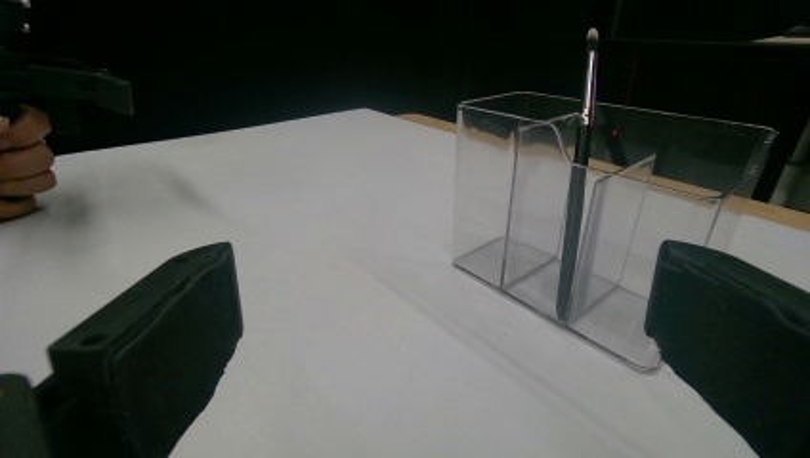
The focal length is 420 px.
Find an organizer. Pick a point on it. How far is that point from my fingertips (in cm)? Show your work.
Where the fingertips would meet: at (437, 252), depth ~ 11.2 cm
Organizer: at (671, 172), depth ~ 20.4 cm
Ahead = object depth - fingertip depth = 20.4 - 11.2 = 9.2 cm
Right of the fingertips ~ 12.3 cm
Down from the fingertips ~ -3.4 cm
Total distance = sqrt(ahead**2 + right**2 + down**2) = sqrt(9.2**2 + 12.3**2 + (-3.4)**2) = 15.7 cm
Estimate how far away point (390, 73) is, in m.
1.33
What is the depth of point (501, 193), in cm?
21.9
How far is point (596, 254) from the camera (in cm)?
18.5
